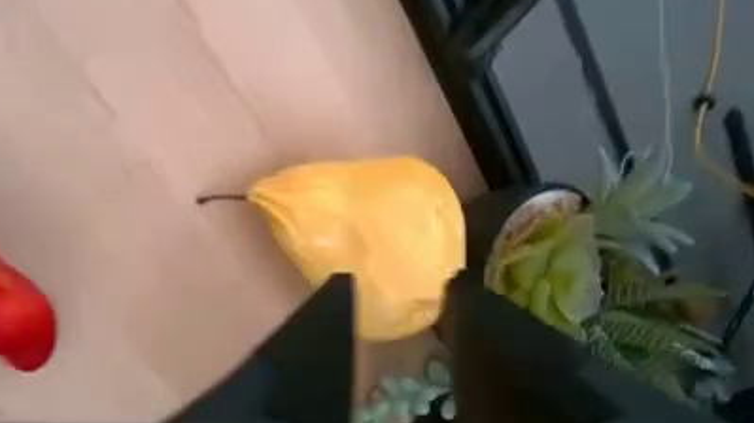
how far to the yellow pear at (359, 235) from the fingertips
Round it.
about 0.13 m
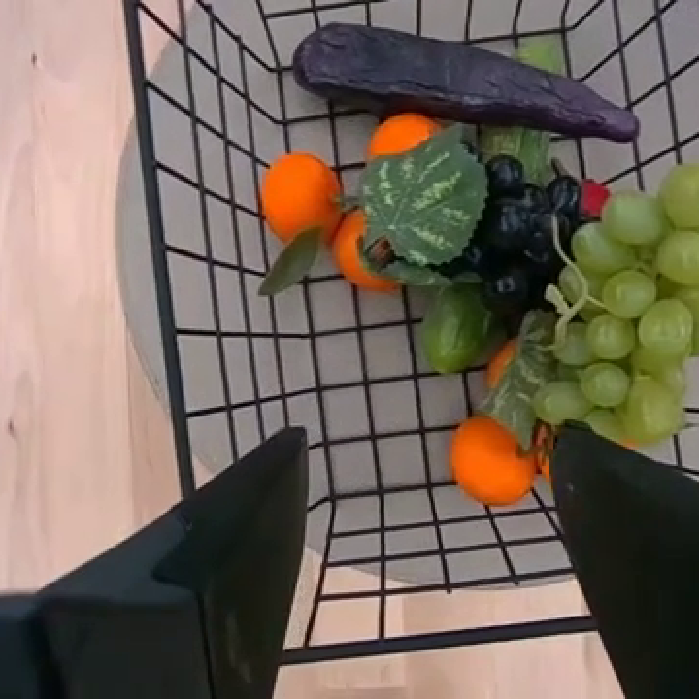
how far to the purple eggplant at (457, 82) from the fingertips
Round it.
about 0.23 m
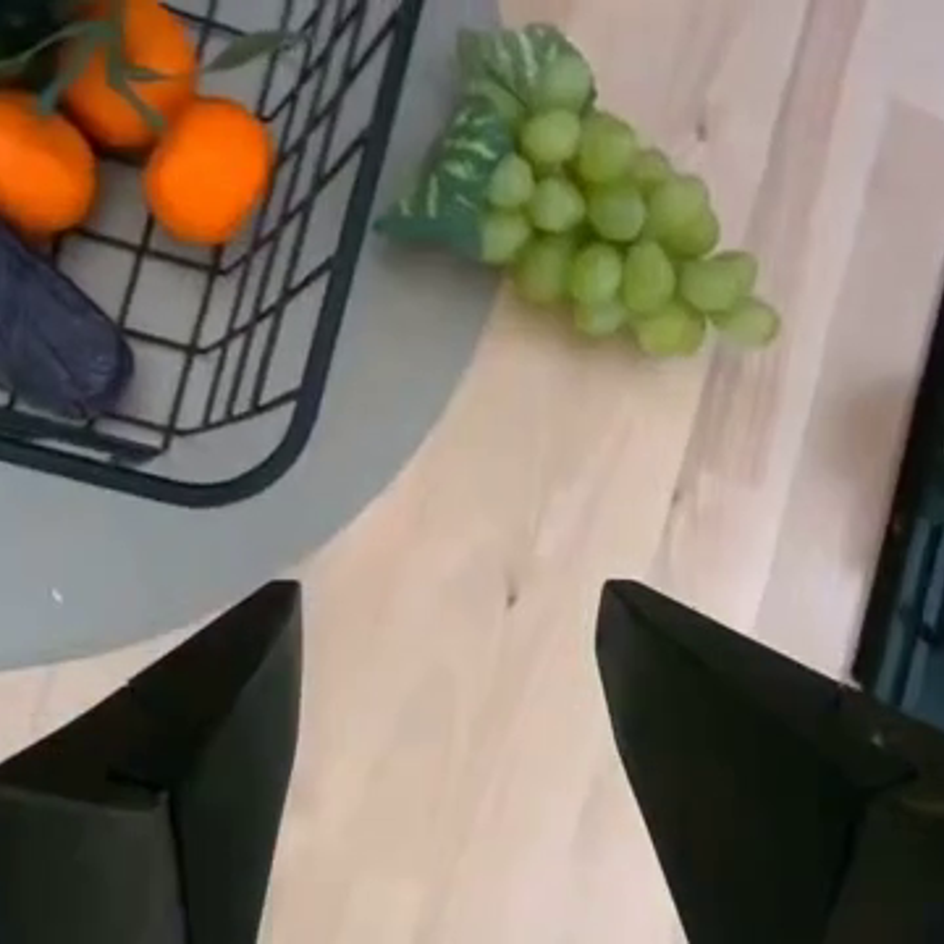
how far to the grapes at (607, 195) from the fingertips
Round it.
about 0.22 m
